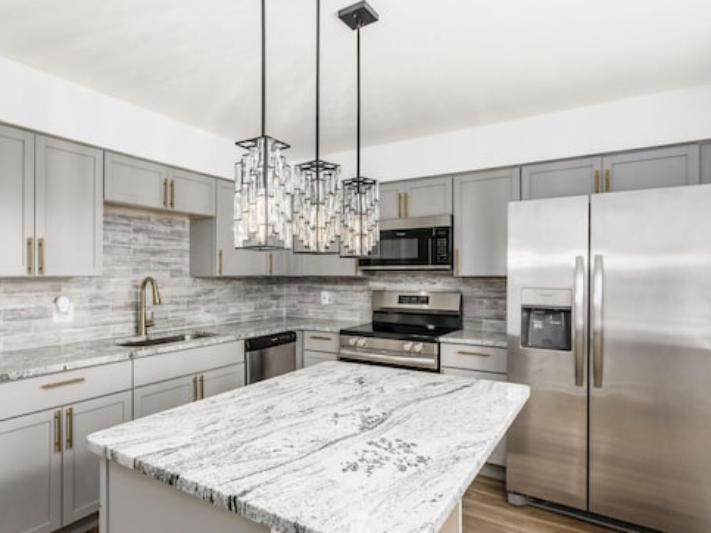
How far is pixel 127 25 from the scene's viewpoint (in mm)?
1983

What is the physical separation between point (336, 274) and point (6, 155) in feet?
8.32

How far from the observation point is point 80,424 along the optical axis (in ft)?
7.70

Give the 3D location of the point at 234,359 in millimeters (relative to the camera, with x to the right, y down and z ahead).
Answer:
(-878, 675, 3358)

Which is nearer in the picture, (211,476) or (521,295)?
(211,476)

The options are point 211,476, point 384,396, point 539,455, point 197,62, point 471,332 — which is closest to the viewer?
point 211,476

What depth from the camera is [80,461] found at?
2.37 m

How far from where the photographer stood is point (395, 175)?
12.7 ft

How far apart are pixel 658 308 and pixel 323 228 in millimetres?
1865

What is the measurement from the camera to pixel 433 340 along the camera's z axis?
3362 mm

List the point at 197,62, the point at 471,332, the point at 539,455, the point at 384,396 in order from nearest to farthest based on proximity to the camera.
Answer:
the point at 384,396
the point at 197,62
the point at 539,455
the point at 471,332

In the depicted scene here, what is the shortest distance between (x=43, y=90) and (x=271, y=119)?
1377 mm

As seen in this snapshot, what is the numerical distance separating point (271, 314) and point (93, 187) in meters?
2.30

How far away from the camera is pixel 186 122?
3.28m

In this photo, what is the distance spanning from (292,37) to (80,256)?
1.72 meters

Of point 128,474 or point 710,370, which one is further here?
point 710,370

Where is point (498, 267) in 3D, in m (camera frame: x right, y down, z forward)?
(1.00, 0.00, 3.45)

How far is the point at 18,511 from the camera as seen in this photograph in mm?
2121

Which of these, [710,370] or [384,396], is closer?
[384,396]

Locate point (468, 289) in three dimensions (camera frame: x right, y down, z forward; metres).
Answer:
(0.89, 0.18, 3.87)

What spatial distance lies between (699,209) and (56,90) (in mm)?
3405

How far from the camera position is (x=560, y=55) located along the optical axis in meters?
2.42

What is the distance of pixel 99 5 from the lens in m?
1.82
